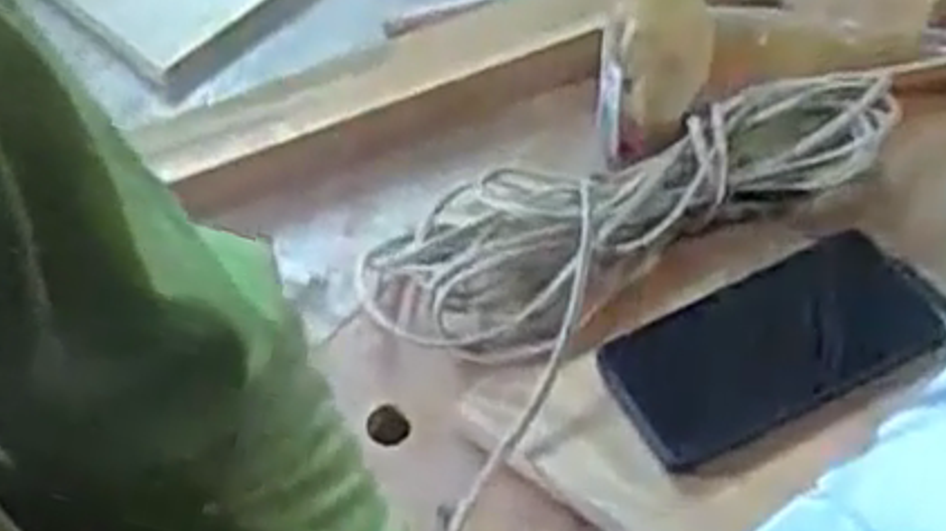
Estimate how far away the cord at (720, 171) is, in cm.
72.9
